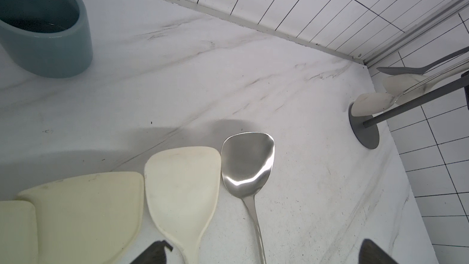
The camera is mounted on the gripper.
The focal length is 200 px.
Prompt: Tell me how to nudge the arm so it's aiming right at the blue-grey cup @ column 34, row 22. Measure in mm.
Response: Left 243 mm / up 91 mm

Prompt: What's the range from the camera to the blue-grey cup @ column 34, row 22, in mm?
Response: 223 mm

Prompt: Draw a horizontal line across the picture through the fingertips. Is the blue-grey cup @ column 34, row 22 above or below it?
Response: Above

